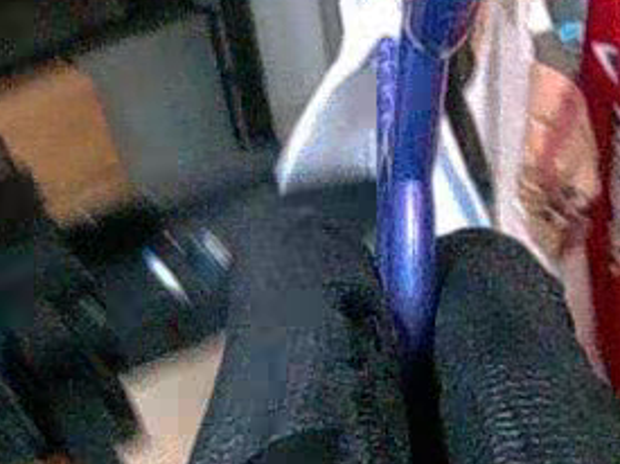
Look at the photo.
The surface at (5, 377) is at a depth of 0.18 m.
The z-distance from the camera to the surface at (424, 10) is 0.08 m.
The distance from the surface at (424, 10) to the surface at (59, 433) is 0.14 m.
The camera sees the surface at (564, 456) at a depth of 0.06 m.
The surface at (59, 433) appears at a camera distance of 0.18 m.
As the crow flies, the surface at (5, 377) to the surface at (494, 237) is 0.12 m.
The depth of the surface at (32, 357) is 0.18 m.
